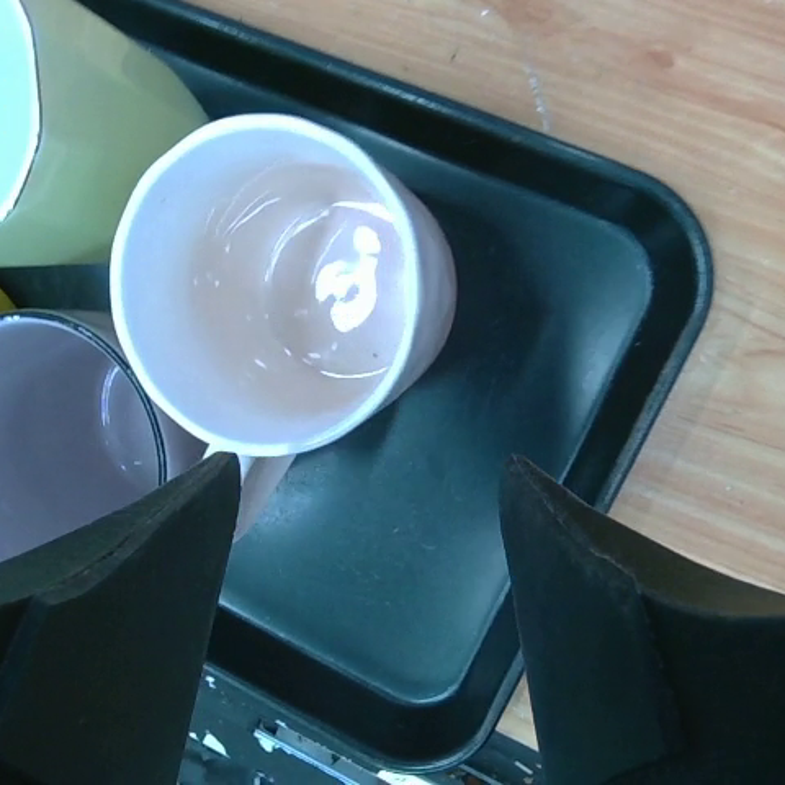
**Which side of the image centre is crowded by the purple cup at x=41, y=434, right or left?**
left

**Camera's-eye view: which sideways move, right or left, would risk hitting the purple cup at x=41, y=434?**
left

